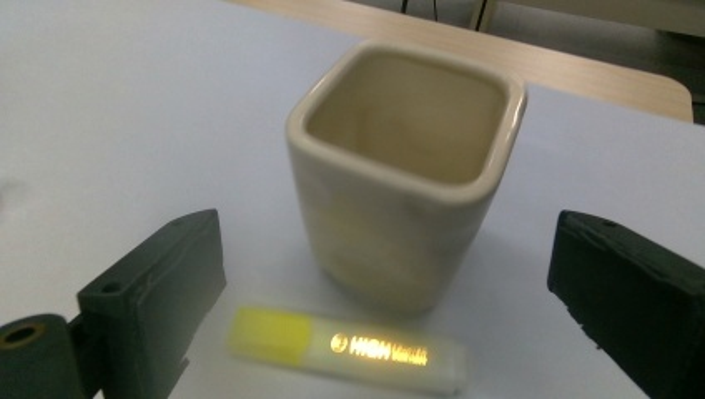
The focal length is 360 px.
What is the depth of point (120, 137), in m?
0.283
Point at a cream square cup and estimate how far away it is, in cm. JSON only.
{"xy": [403, 127], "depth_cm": 19.8}
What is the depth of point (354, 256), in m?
0.173
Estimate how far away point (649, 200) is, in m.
0.240
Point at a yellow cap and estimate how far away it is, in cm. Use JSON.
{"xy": [270, 333], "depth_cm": 18.2}
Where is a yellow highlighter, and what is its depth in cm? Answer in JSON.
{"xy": [356, 351], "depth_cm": 18.1}
